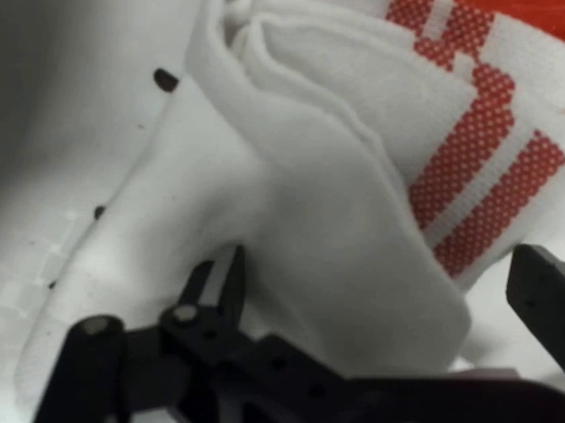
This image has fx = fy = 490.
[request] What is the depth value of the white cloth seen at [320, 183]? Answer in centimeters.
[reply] 13.2 cm.
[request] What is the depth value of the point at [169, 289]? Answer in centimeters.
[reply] 14.3 cm.
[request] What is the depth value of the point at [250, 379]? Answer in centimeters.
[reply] 9.0 cm.
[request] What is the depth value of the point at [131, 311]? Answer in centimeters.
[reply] 14.1 cm.
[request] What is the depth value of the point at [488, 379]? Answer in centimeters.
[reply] 9.7 cm.
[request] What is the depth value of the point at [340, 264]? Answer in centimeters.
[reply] 13.7 cm.
